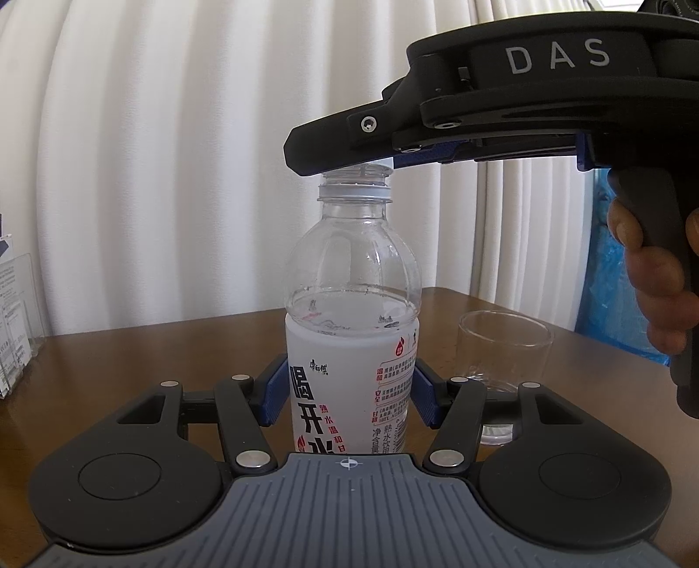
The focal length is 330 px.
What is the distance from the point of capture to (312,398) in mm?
127

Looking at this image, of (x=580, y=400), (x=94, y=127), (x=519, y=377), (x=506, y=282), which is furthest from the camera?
(x=506, y=282)

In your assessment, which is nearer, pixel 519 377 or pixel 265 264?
pixel 519 377

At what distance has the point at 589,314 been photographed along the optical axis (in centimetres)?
112.5

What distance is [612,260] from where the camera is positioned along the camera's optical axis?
1012 millimetres

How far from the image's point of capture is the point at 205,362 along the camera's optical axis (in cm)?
32.8

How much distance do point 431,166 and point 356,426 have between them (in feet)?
2.007

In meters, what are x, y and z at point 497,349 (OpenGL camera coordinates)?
(0.096, -0.038, -0.193)

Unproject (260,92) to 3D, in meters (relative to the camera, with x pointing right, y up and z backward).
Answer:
(-0.141, 0.320, -0.447)

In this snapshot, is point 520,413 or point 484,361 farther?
point 484,361

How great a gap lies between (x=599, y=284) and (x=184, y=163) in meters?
1.475

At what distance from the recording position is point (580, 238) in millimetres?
1013

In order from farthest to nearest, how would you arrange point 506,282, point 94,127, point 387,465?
point 506,282 → point 94,127 → point 387,465

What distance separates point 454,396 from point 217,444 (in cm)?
17.6

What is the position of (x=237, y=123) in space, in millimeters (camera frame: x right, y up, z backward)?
(-171, 259, -440)

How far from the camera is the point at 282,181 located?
516mm

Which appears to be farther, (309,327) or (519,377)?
(519,377)

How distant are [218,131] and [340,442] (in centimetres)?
46.7

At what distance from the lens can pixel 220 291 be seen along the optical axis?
49.4 centimetres

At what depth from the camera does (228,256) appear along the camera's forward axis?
48.8cm

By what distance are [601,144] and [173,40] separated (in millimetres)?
557

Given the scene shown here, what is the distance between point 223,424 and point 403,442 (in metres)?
0.103

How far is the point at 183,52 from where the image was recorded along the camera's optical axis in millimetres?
358
